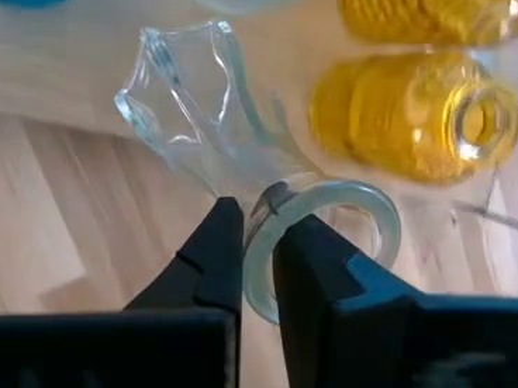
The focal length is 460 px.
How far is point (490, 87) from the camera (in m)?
0.180
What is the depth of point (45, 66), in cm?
22.7
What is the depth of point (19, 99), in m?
0.226
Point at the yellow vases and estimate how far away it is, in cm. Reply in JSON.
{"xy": [415, 118], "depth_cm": 19.2}
